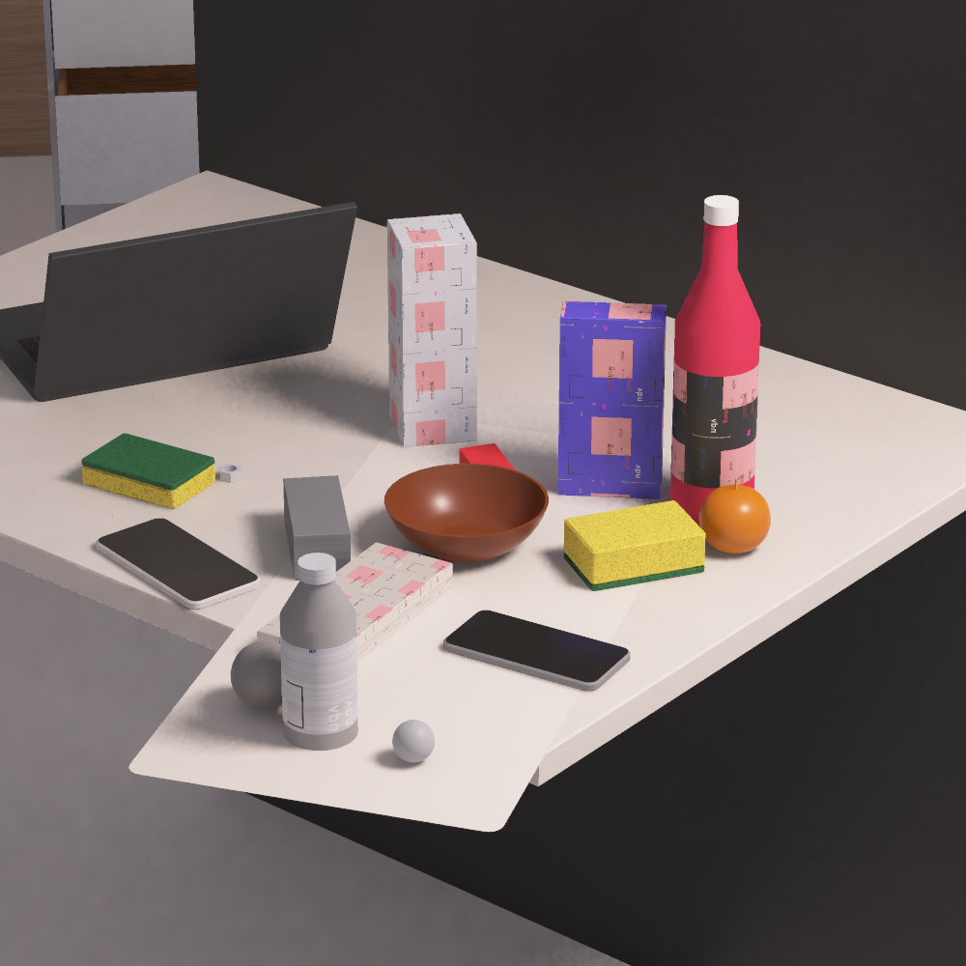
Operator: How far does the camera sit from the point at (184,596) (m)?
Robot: The estimated depth of the point at (184,596) from the camera is 3.11 m.
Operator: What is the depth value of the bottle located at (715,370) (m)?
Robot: Looking through the camera, the bottle located at (715,370) is about 3.18 m away.
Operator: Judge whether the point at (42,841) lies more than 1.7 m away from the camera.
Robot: yes
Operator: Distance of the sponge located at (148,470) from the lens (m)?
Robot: Seen from the camera, the sponge located at (148,470) lies at a depth of 3.29 m.
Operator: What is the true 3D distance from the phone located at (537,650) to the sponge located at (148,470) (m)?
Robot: The 3D distance between the phone located at (537,650) and the sponge located at (148,470) comes to 0.47 m.
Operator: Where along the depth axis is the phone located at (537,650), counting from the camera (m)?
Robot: The camera sees the phone located at (537,650) at a depth of 3.03 m.
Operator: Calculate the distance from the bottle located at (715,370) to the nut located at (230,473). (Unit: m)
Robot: The direct distance between the bottle located at (715,370) and the nut located at (230,473) works out to 0.47 m.
